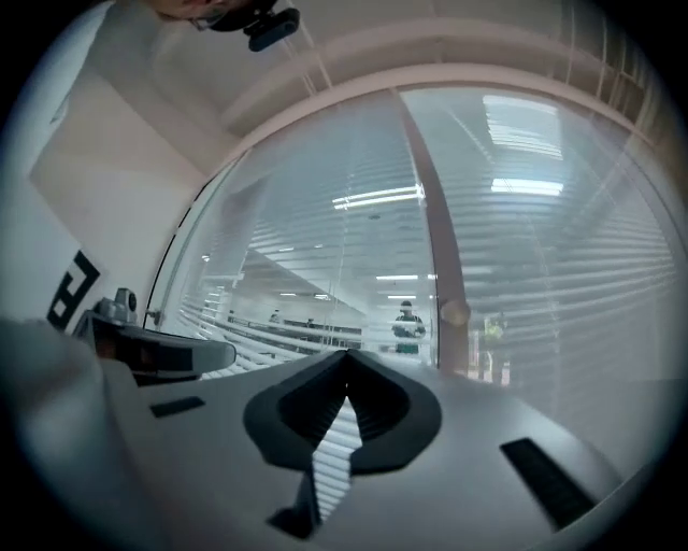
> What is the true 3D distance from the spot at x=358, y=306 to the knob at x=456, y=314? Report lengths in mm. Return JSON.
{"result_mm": 136}
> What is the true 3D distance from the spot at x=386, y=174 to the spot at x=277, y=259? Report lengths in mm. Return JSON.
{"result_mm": 316}
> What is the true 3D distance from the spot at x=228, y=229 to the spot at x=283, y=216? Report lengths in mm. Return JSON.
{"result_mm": 309}
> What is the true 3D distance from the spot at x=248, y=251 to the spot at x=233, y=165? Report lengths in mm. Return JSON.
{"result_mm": 1218}
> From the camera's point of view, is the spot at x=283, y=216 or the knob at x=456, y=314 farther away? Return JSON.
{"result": "spot at x=283, y=216"}
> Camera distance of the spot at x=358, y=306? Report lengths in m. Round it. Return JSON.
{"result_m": 0.25}
